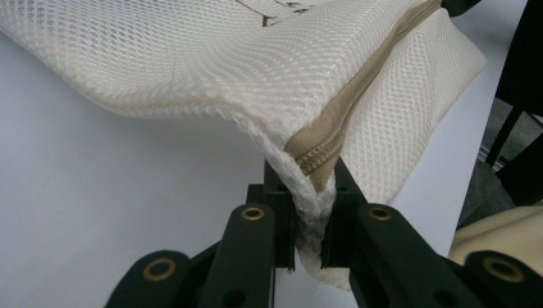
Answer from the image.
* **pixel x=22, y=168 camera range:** 126 millimeters
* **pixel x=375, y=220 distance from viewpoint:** 67 millimeters
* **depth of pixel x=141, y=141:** 146 millimeters
